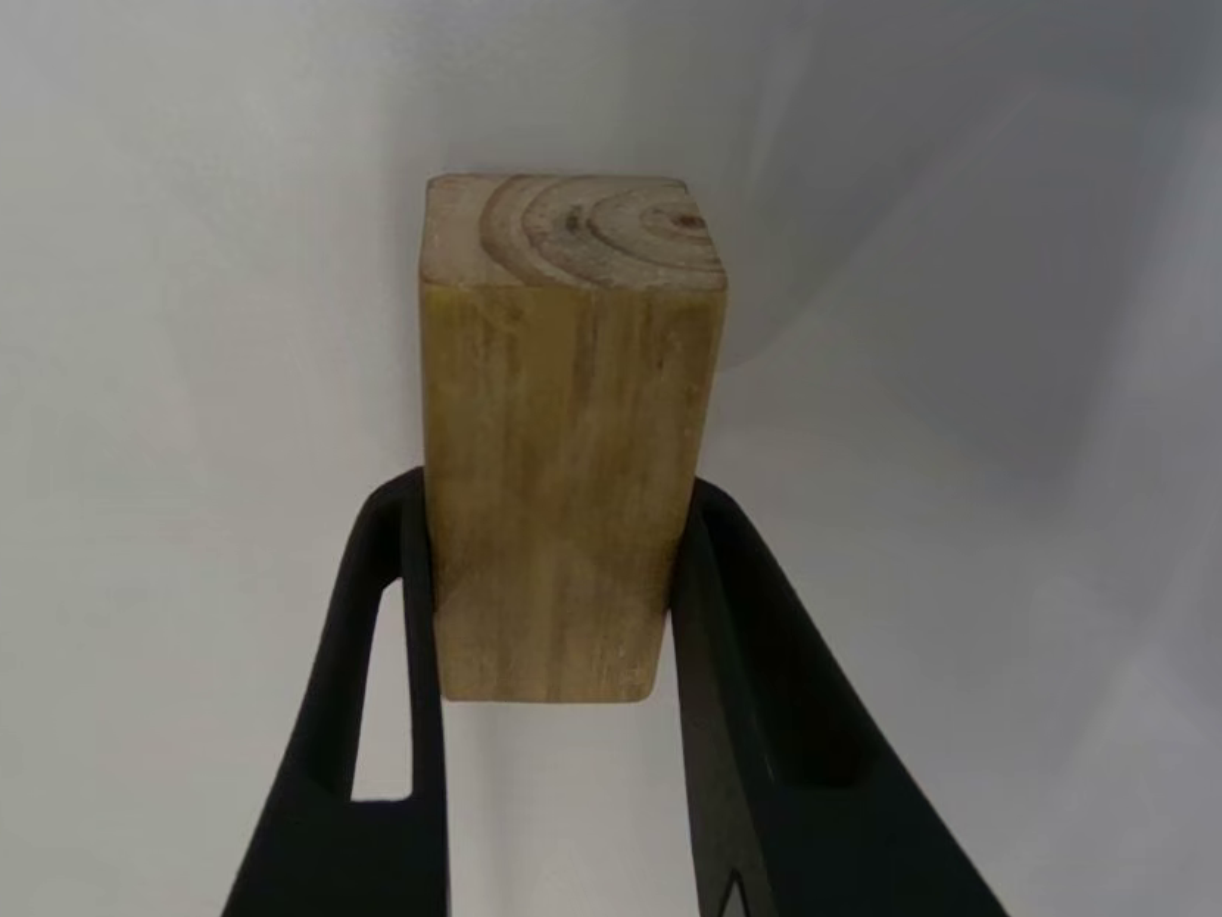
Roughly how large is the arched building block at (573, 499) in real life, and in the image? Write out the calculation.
Real span: about 6.3 cm
Edges: (573, 175), (573, 702)
Span in the image = 702 - 175 = 527 px
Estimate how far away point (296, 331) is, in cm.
13.5
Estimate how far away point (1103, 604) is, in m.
0.137
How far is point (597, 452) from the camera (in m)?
0.097
